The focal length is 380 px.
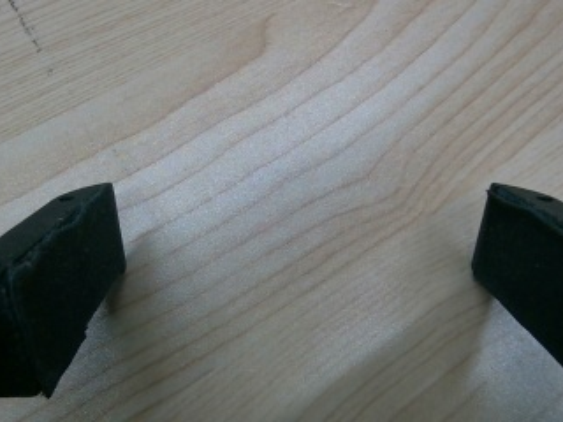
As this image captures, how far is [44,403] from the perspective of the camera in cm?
8.4

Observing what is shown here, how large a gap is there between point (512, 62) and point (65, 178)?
0.145 metres

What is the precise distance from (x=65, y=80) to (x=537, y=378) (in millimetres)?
154

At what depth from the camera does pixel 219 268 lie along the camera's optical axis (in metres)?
0.097

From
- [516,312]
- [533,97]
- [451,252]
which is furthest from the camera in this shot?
[533,97]

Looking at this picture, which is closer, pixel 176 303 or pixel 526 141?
pixel 176 303

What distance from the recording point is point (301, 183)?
0.107m

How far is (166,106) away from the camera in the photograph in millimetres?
116

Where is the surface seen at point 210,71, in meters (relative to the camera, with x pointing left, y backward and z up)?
(0.023, -0.122, 0.045)

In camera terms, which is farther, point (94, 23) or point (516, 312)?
point (94, 23)

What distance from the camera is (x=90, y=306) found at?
0.244ft

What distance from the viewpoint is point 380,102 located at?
0.391 feet

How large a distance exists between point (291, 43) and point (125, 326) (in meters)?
0.100

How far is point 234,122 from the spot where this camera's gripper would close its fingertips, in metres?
0.036

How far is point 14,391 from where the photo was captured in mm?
59

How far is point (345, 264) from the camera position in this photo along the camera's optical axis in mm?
99

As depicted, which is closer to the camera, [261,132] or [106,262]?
[106,262]

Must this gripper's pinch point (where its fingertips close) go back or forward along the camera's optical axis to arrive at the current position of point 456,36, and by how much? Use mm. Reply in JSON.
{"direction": "forward", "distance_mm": 20}

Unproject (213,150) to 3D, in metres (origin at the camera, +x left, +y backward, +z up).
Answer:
(0.020, -0.110, 0.018)

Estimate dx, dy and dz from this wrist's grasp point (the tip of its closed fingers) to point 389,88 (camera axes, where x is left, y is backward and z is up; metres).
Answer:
(-0.027, -0.010, 0.041)

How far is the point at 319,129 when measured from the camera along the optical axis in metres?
0.115

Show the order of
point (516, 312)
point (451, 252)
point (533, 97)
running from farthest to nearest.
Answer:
point (533, 97) → point (451, 252) → point (516, 312)

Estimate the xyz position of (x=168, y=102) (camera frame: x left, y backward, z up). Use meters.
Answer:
(0.035, -0.116, 0.033)

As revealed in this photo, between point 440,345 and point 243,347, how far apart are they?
47 mm

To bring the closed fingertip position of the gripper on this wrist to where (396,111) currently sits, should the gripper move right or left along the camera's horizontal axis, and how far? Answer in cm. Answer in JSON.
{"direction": "right", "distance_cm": 2.8}

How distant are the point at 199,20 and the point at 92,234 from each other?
0.090 m
